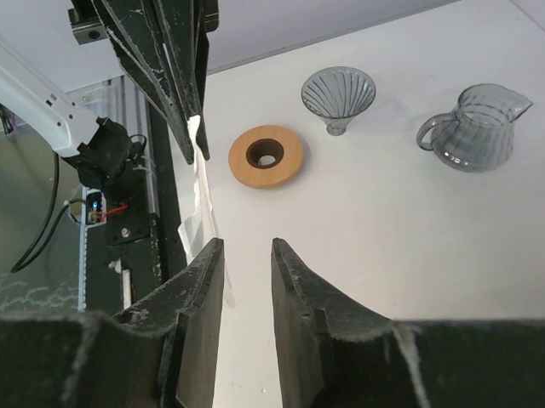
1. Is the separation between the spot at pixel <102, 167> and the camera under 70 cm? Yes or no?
Yes
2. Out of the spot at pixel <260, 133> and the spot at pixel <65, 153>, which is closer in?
The spot at pixel <65, 153>
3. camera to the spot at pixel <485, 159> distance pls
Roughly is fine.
53 cm
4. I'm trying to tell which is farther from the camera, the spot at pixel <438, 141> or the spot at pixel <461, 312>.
The spot at pixel <438, 141>
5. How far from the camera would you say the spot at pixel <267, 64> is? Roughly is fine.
73 cm
